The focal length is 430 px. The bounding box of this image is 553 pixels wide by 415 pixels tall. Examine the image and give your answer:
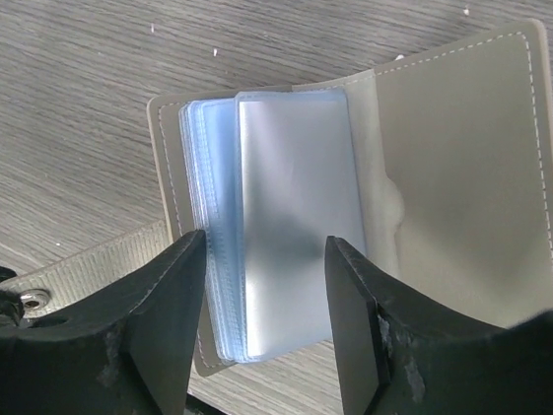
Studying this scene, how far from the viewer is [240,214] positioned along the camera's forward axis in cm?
14.2

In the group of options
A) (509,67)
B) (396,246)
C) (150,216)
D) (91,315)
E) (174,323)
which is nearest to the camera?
(91,315)

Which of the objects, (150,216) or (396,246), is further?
(150,216)

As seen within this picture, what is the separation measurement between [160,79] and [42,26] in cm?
7.6

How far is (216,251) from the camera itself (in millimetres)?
146

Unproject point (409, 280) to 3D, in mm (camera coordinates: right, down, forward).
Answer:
(52, 28, 166)

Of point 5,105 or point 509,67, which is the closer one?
point 509,67

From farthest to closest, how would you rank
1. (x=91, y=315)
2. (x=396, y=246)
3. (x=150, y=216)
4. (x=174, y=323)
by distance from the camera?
1. (x=150, y=216)
2. (x=396, y=246)
3. (x=174, y=323)
4. (x=91, y=315)

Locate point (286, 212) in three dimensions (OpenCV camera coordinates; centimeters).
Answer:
(0.3, 0.2, 14.5)

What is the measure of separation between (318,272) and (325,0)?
11.0cm

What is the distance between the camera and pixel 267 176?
141 mm

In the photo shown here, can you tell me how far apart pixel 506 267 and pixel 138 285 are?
0.398 feet

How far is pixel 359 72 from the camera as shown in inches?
6.83

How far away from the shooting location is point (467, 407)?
51 mm

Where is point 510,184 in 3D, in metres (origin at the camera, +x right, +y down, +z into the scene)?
(0.078, -0.008, 0.143)

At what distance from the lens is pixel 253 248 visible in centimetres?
14.3

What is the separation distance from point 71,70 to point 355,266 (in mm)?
186

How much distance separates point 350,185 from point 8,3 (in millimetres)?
207

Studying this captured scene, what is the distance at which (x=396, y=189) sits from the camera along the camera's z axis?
163mm

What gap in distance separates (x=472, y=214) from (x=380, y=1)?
0.090 m

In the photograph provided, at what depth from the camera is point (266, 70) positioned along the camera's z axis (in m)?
0.185

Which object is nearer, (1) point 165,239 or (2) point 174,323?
(2) point 174,323

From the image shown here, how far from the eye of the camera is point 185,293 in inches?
4.57
